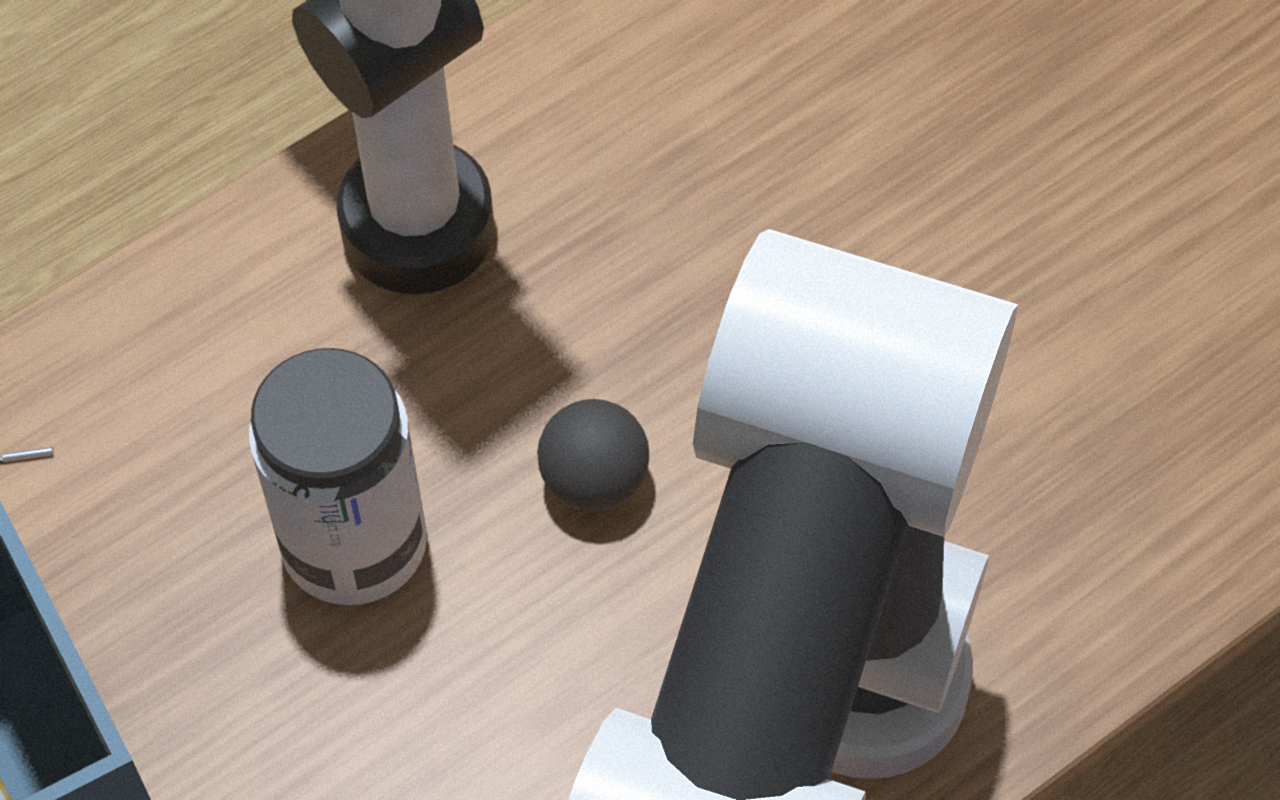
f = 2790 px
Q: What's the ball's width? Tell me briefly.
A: 0.06m or so.
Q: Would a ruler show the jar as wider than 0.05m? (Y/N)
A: Y
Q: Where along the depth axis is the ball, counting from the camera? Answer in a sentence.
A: I'd estimate 1.38m.
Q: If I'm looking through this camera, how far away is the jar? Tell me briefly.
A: Approximately 1.28m.
